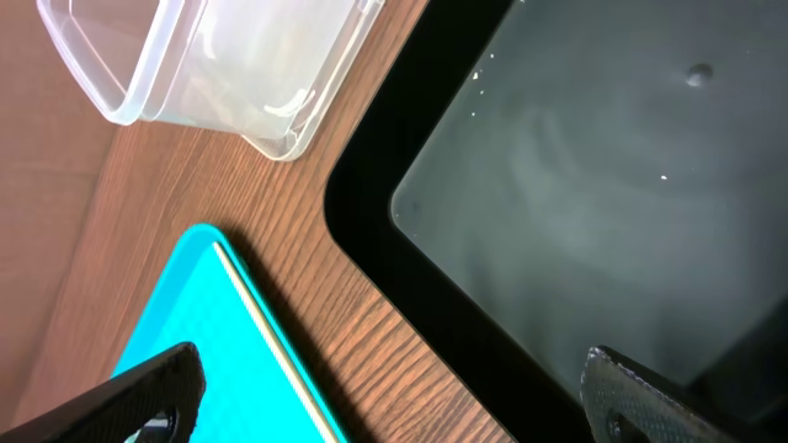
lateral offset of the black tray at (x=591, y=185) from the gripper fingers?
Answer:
82 mm to the right
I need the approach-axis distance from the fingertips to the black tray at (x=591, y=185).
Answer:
83 mm
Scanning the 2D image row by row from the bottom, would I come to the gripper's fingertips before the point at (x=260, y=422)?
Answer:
No
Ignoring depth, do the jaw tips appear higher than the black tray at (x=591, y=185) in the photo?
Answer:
No
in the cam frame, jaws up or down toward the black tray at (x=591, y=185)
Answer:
Up
